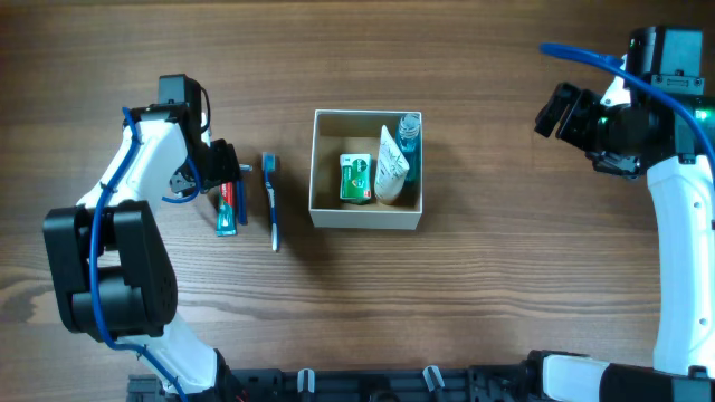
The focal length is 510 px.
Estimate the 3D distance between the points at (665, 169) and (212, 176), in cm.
62.1
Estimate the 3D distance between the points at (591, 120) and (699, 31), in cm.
14.3
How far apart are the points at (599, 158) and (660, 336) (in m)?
0.25
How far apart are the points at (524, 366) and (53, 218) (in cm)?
61.2
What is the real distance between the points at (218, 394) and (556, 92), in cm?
58.3
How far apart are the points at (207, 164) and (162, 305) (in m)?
0.33
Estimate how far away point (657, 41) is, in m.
0.49
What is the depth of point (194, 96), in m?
0.74
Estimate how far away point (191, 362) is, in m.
0.62
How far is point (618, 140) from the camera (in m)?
0.54
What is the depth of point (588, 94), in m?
0.60
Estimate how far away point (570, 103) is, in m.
0.62
